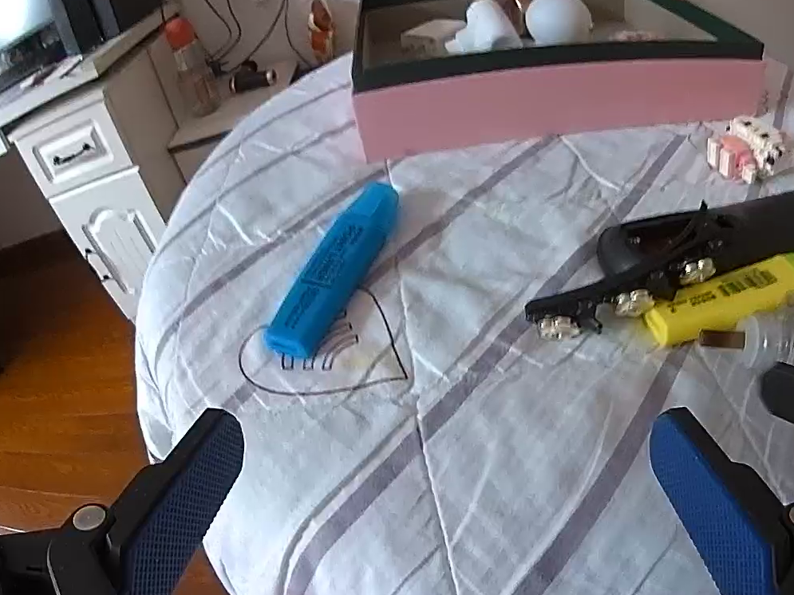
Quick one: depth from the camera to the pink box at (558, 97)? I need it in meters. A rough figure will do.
about 0.27 meters
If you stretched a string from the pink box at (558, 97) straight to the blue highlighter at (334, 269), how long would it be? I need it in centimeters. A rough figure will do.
about 17 centimeters
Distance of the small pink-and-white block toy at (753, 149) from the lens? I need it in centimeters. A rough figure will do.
about 24 centimeters
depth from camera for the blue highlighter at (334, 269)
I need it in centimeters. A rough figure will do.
about 21 centimeters
